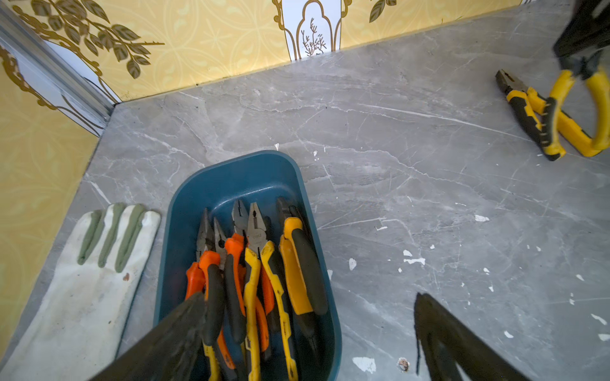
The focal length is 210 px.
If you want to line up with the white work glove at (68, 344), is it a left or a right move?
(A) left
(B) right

(A) left

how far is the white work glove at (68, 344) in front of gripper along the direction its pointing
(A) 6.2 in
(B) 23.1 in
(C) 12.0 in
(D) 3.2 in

(D) 3.2 in

